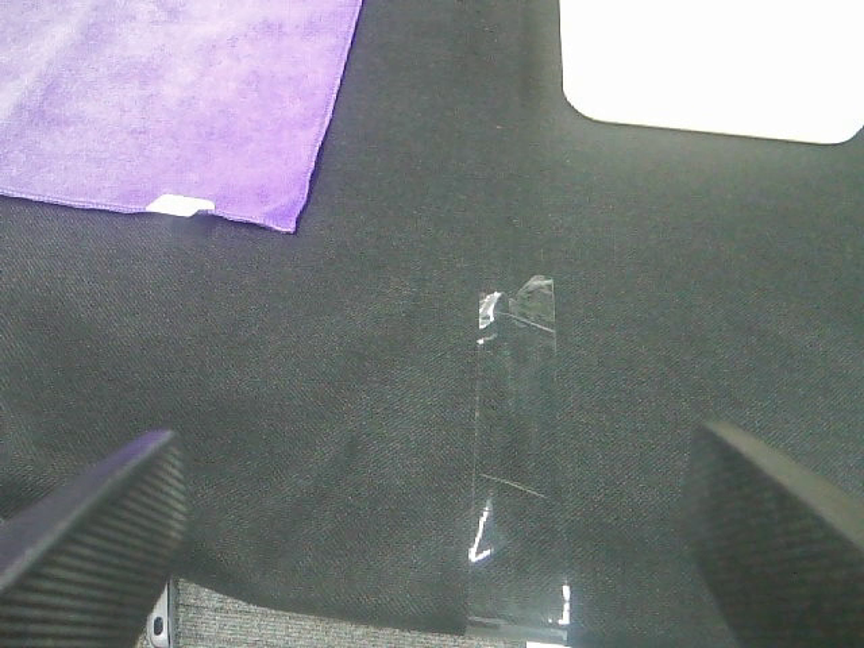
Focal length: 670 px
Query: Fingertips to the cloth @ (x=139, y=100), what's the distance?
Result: The cloth @ (x=139, y=100) is located 43.7 cm from the end effector's fingertips.
